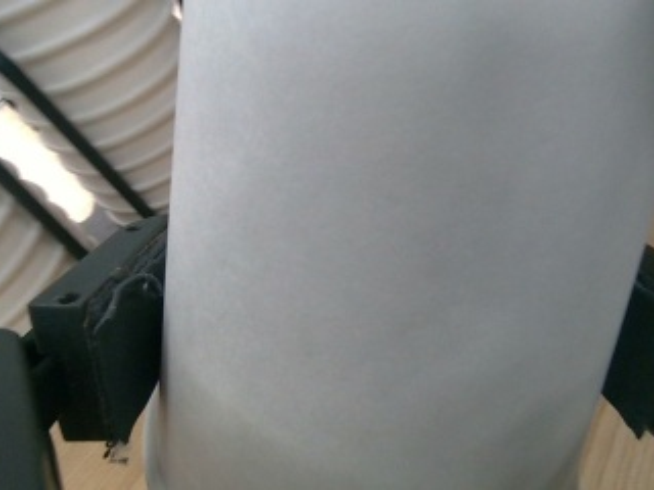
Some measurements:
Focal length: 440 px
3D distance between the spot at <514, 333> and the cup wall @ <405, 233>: 0.020 m
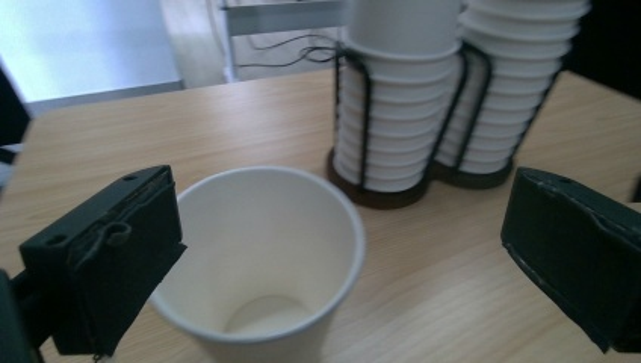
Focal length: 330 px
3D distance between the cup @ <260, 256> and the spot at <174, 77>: 1.787 m
